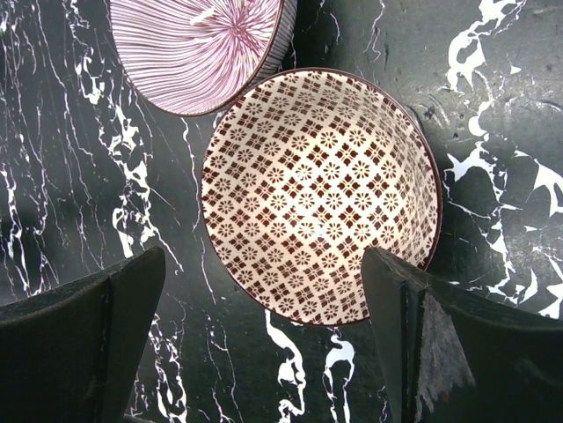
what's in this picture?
two patterned bowls sit on a dark marbled surface with white veins, with a pair of black gripper fingers reaching in from the bottom.
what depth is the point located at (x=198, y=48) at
21.7 centimeters.
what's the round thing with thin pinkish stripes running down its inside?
a striped bowl
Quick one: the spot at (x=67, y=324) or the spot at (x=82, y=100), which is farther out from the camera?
The spot at (x=82, y=100).
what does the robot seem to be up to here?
it looks like it's handling or moving bowls on the surface.
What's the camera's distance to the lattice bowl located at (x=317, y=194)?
20.3 centimeters.
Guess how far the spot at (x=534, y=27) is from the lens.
15.3 centimeters.
